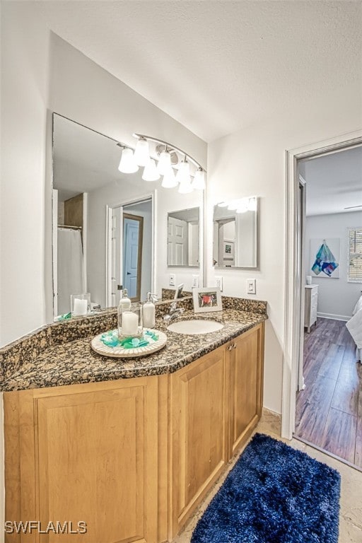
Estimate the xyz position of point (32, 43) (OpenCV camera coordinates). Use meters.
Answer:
(-0.64, -0.97, 1.04)

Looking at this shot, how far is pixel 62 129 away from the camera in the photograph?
121 cm

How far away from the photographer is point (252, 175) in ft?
6.14

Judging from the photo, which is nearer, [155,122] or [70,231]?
[70,231]

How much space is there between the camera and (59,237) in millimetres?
1215

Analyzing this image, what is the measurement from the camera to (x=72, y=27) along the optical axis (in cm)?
113

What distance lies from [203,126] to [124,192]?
0.90 metres

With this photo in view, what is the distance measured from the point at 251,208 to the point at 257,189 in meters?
0.15

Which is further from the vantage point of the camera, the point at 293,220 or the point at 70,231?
the point at 293,220

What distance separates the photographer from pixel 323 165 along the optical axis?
8.79ft

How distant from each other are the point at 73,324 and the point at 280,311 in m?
1.35

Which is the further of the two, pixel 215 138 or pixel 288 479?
pixel 215 138

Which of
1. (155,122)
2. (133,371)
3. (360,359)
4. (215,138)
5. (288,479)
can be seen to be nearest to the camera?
(133,371)

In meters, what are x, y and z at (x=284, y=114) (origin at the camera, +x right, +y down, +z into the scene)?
(0.72, -1.10, 1.70)

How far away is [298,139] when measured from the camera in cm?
165

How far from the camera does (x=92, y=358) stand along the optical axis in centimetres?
100

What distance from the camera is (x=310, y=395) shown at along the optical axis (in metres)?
2.27

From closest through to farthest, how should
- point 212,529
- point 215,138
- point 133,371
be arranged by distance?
point 133,371 < point 212,529 < point 215,138

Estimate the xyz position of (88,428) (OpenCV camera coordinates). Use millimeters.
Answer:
(-341, 575, 891)

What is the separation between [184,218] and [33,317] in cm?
133

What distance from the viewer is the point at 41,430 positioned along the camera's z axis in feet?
2.78

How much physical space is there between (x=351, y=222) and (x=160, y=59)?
5.09 m

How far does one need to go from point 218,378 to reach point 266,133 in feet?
5.64
